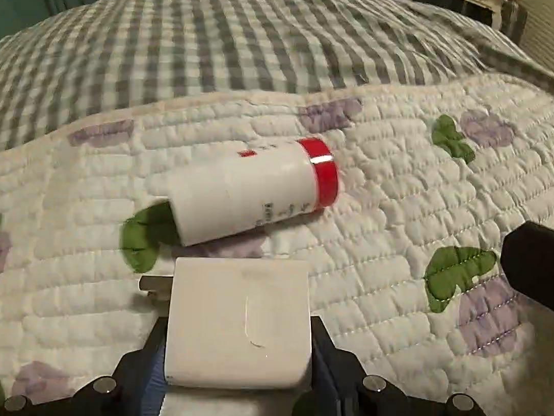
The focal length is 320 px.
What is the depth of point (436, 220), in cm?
14.1
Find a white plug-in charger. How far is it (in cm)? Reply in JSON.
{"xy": [242, 325], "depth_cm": 10.5}
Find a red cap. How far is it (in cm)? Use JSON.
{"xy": [325, 174], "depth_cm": 13.5}
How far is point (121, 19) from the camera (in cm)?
22.0
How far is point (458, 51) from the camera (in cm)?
21.2
